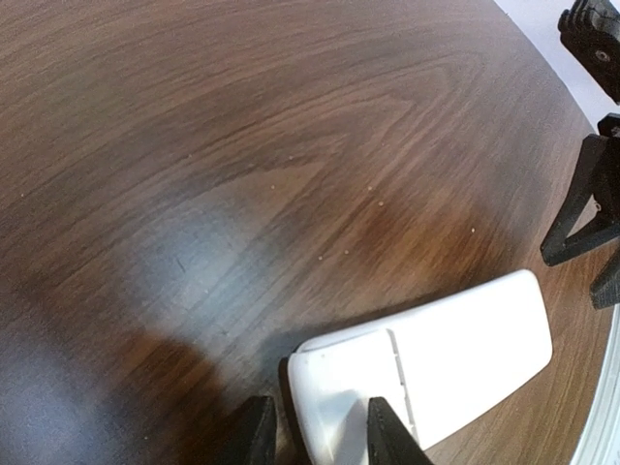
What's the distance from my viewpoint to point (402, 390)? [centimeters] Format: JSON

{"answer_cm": 10.5}

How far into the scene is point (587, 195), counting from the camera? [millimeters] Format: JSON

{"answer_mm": 134}

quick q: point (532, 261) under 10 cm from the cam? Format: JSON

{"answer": false}

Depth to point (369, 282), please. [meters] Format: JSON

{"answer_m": 0.129}

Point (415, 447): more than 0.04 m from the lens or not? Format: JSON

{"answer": true}

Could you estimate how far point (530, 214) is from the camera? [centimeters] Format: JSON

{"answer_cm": 19.4}

